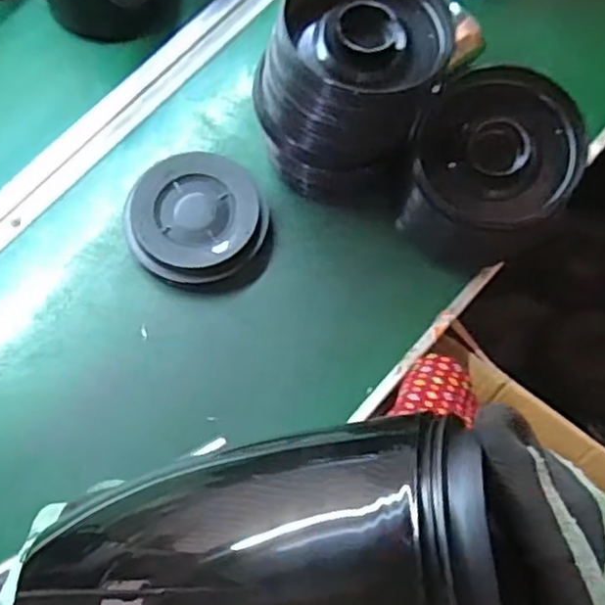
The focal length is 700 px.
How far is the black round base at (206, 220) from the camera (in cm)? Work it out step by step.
Opposite edges: (124, 220), (270, 220)
Actual size ≈ 12.6 cm
Size in the image = 270 − 124 = 146 px
Depth = focal length × actual size / size in the image = 700 × 12.6 / 146 = 60.4 cm
